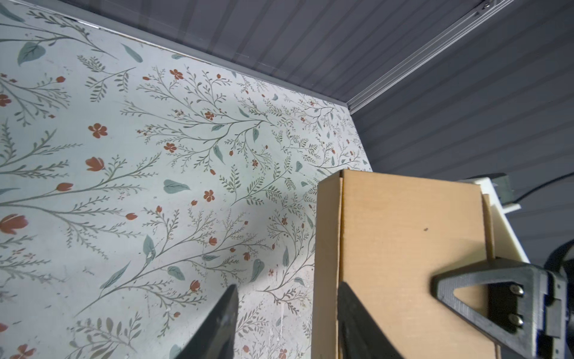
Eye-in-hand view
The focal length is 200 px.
Question: Still short of the box near 404,237 after the jaws advance 1.3 inches straight ahead?
Answer: Yes.

Question: Sideways, where's the box near 404,237 compared to the fingertips? (in inches)
Answer: 3.4 inches right.

